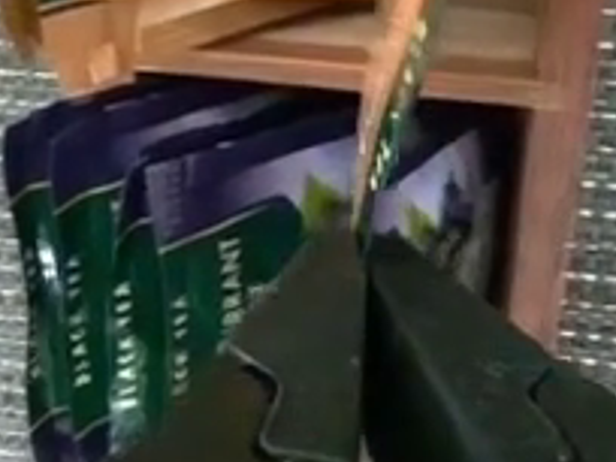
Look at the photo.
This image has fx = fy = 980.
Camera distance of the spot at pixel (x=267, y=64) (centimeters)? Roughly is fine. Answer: about 15 centimetres
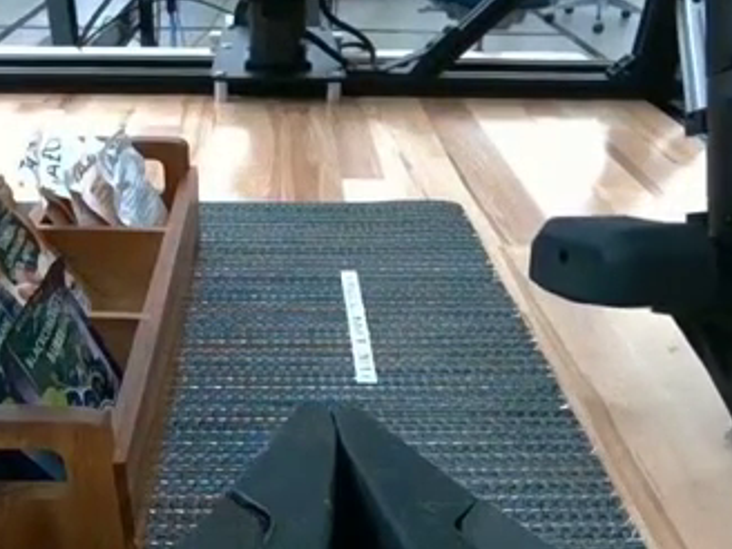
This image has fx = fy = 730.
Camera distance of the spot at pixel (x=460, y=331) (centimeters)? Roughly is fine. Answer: about 38 centimetres
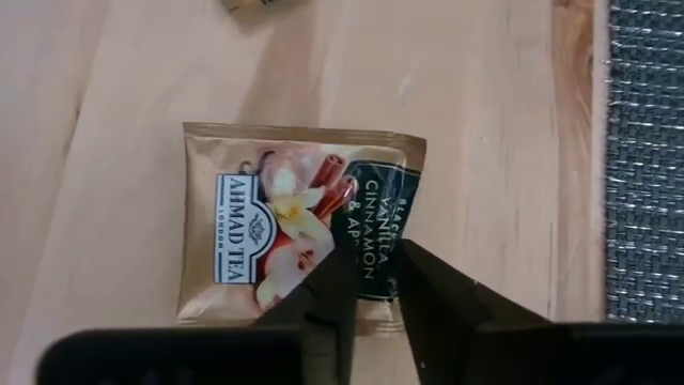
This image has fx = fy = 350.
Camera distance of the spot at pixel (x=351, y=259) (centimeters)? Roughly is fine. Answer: about 9 centimetres
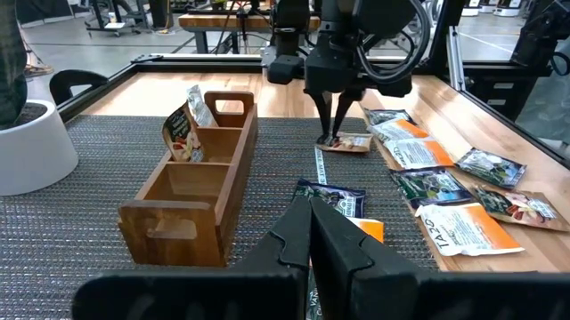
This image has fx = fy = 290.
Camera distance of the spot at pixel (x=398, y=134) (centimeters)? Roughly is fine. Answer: about 44 centimetres
